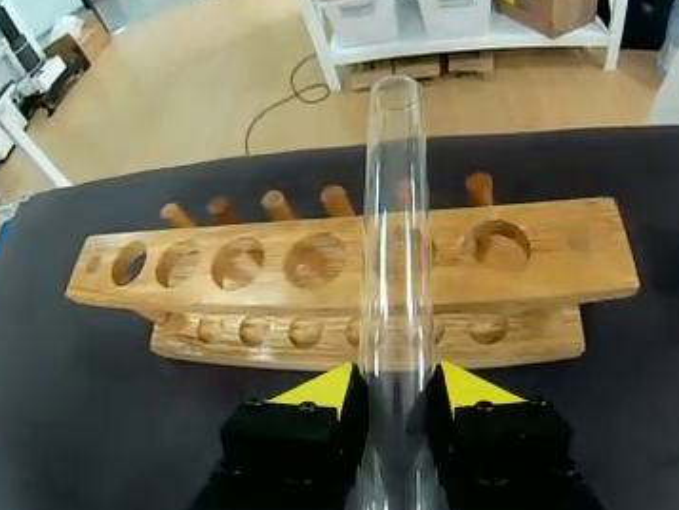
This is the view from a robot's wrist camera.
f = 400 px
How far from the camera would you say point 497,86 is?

approx. 131.5 centimetres

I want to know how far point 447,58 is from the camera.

approx. 141.8 centimetres

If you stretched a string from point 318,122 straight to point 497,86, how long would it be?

approx. 69.6 centimetres

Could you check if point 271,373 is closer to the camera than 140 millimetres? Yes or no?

no

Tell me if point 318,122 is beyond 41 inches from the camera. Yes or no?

yes

